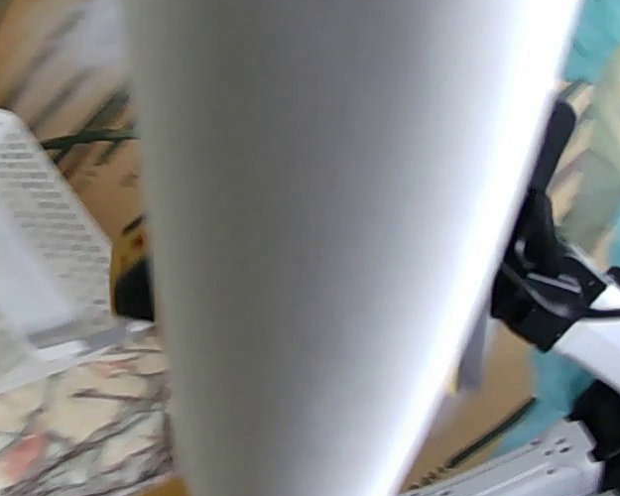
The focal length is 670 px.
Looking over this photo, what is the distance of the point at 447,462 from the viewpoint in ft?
2.75

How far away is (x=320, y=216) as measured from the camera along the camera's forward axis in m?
0.04

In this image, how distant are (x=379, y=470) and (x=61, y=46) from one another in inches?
33.50

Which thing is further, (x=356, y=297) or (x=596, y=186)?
(x=596, y=186)

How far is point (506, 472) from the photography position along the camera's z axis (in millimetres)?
498

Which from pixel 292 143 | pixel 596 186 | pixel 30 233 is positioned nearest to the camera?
pixel 292 143

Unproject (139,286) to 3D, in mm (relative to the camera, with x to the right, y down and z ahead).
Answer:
(-60, 14, 230)

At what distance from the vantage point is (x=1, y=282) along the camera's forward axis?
606 mm

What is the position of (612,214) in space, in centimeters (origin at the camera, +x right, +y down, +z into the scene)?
(37.1, -3.1, 74.6)

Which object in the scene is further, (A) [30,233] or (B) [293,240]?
(A) [30,233]

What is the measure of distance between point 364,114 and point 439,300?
13mm

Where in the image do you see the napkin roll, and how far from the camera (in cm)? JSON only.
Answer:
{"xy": [357, 81], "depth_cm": 3.5}

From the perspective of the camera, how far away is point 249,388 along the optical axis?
4.3cm

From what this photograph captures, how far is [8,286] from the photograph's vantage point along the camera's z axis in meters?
0.61

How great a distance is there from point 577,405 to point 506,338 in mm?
279

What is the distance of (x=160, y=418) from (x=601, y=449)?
434mm

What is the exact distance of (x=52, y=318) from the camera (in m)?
0.63

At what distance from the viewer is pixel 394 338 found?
0.137ft
